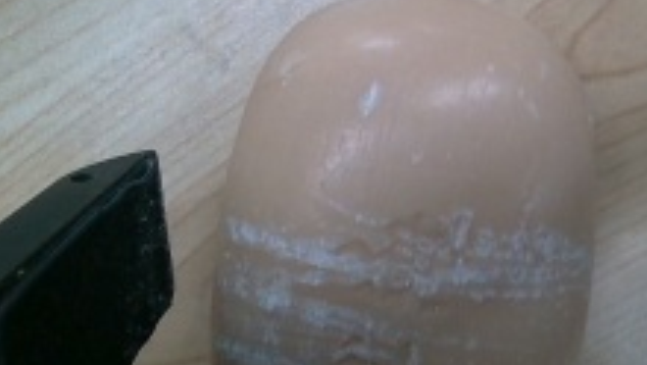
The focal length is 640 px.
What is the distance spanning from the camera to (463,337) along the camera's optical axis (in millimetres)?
88

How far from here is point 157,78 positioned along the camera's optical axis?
11.8 centimetres

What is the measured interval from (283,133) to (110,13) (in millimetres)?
50

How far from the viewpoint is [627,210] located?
0.108 meters

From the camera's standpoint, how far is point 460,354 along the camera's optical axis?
0.088 m

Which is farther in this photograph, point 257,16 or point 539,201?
point 257,16

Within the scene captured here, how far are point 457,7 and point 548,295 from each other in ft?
0.136

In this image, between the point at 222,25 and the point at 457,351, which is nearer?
the point at 457,351

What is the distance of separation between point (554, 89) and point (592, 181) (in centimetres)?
1.3

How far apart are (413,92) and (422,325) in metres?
0.029

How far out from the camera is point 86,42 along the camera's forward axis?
119 millimetres

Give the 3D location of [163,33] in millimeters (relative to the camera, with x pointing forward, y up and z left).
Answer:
(117, 26, 28)

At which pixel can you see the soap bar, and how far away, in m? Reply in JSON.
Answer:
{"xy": [407, 254], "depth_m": 0.076}

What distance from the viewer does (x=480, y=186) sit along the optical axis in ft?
0.265

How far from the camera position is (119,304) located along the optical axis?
0.083 metres

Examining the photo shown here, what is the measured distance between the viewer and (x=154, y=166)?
9.1 cm

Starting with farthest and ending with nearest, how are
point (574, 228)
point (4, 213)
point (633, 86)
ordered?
point (4, 213), point (633, 86), point (574, 228)

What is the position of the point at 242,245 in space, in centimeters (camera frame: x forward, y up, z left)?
(8.1, -0.8, 1.0)
